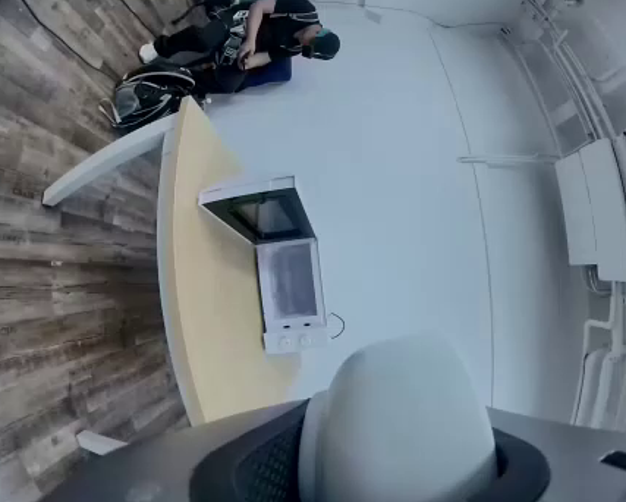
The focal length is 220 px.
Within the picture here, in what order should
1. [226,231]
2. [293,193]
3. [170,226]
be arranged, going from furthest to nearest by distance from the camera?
[226,231], [293,193], [170,226]

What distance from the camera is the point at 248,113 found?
61.45 inches

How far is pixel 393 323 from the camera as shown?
123.7 cm

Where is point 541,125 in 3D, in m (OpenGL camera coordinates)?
(2.007, 1.325, -1.298)

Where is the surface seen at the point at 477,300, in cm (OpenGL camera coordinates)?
(108.5, -30.2, -118.7)

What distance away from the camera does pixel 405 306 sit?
124.4 centimetres

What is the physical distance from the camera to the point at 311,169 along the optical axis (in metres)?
1.435

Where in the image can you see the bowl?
(399, 446)

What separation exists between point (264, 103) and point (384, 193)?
110.6 cm

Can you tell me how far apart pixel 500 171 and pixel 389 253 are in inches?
44.70

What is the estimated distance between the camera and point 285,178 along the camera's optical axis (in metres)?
0.487

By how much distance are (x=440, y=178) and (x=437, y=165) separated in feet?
0.330

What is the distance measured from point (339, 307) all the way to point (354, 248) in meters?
0.368

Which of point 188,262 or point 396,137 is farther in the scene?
point 396,137

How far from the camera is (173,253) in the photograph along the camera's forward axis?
405 millimetres

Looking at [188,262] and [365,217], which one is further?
[365,217]

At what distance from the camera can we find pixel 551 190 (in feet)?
3.987

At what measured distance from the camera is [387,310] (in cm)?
125.3
